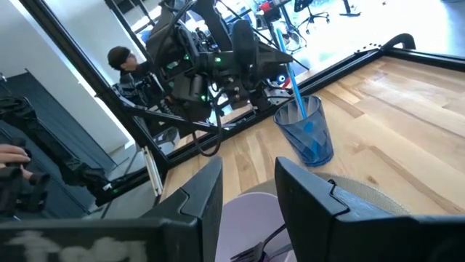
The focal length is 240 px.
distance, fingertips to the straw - 0.341 m.
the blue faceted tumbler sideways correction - 0.118 m right.
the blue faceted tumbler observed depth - 0.406 m.
